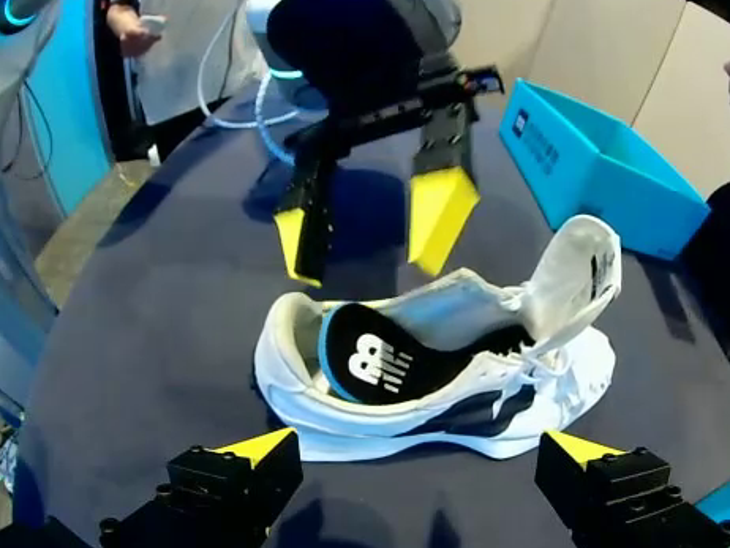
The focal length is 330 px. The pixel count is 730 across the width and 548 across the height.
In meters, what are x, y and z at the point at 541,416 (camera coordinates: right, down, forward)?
(0.123, 0.100, 0.196)

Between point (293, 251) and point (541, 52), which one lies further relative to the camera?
point (541, 52)

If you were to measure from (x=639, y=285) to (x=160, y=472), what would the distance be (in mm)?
615

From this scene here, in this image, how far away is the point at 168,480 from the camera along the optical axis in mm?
187

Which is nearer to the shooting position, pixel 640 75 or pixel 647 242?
pixel 647 242

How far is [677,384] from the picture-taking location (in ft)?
0.84

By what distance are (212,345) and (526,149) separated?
56.7cm

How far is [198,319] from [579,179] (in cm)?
47.7

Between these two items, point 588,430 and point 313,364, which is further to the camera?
point 588,430

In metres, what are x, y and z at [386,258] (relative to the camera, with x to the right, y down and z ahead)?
(0.023, -0.017, 0.355)

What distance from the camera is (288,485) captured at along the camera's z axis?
0.09 metres

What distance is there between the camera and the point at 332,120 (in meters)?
0.19

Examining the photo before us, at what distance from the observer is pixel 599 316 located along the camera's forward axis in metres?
0.32

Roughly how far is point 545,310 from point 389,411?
11.4 cm

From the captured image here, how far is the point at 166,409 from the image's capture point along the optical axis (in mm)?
226

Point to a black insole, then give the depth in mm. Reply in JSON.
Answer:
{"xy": [368, 360], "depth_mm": 183}

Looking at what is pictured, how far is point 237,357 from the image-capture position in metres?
0.27

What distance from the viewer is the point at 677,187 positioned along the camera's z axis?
406mm
